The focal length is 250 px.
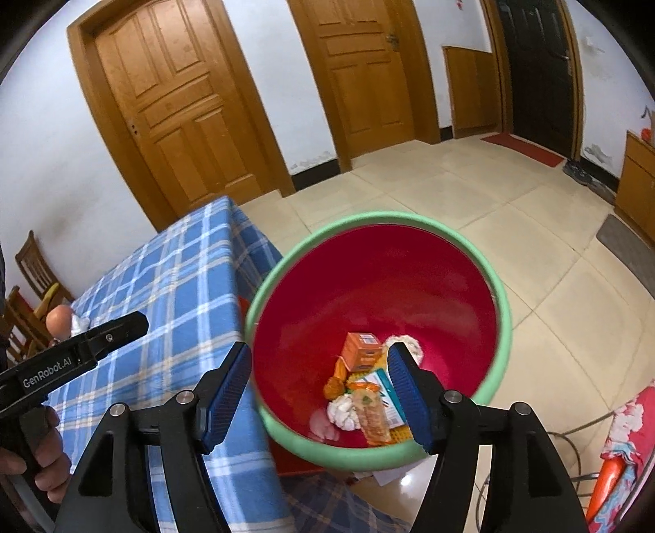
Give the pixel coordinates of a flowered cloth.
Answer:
(625,451)

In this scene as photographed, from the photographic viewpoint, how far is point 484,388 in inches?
4.78

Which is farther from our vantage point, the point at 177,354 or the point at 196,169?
the point at 196,169

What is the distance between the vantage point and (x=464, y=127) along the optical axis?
170.6 centimetres

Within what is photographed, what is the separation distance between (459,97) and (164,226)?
2.532 metres

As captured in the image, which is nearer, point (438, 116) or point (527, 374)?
point (527, 374)

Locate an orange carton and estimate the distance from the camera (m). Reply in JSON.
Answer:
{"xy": [362, 349], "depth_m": 0.361}

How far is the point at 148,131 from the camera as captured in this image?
1163mm

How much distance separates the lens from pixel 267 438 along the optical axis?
0.143 meters

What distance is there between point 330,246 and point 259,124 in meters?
1.378

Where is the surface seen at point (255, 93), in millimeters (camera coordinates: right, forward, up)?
(-382, 1133, 1078)

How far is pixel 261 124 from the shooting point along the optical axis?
1272 mm

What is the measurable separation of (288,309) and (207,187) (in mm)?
1665

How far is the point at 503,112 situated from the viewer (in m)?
1.575

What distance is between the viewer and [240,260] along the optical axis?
440mm

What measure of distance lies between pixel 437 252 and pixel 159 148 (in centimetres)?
180.9

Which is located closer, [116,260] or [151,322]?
[151,322]

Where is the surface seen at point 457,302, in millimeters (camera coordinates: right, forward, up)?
(152, 255, -25)

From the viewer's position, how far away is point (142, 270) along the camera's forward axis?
33.5cm
